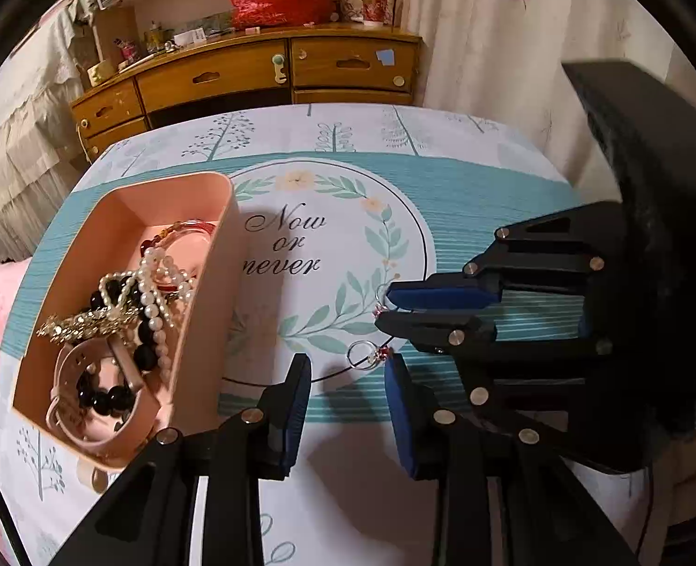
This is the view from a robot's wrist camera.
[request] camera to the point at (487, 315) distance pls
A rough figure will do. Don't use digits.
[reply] Six inches
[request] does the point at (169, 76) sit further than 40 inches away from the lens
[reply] No
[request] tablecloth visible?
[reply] Yes
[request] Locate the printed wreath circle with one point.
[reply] (426, 236)
